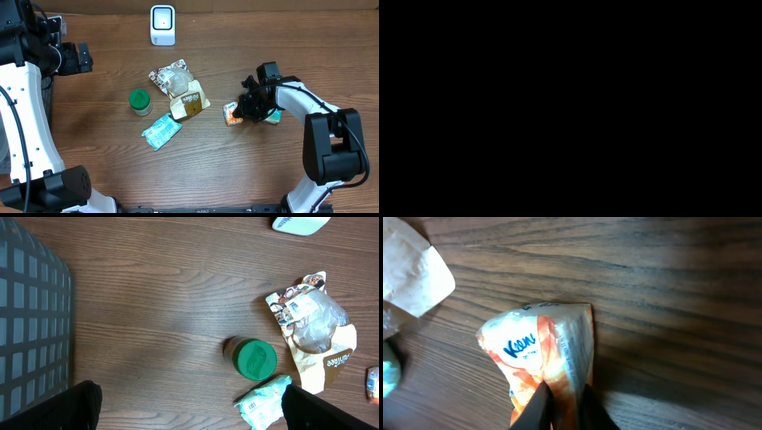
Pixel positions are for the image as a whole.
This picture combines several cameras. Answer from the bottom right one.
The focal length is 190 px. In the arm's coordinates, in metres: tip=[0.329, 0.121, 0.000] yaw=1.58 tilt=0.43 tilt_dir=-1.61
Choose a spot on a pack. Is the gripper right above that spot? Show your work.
Pack: pixel (543, 347)
Where the gripper would land: (578, 380)
Offset right in the image ≈ -0.005 m
Offset up in the image ≈ 0.033 m
Image right, in the arm's axes = (cos(yaw), sin(yaw)) = (cos(1.58), sin(1.58)) = (-0.009, 1.000)
Image up, in the arm's axes = (-sin(yaw), cos(yaw)) = (-1.000, -0.009)
Move = offset right · image right + offset up · image up = -0.005 · (-0.009, 1.000) + 0.033 · (-1.000, -0.009) = (-0.033, -0.005) m
New position = tip + move = (0.329, 0.121) + (-0.033, -0.005) = (0.296, 0.116) m
Distance to move = √((-0.033)² + (-0.005)²) = 0.033 m
Lined up (within 0.02 m)? 0.033 ≥ 0.02, so no
